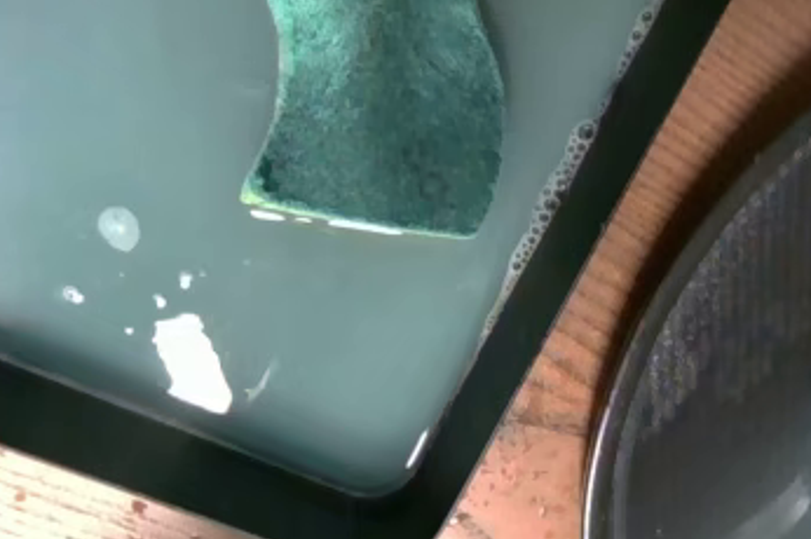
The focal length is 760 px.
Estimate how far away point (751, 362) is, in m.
0.267
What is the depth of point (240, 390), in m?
0.243
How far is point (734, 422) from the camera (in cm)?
27.4
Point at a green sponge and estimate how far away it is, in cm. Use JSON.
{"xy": [383, 146], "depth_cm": 20.0}
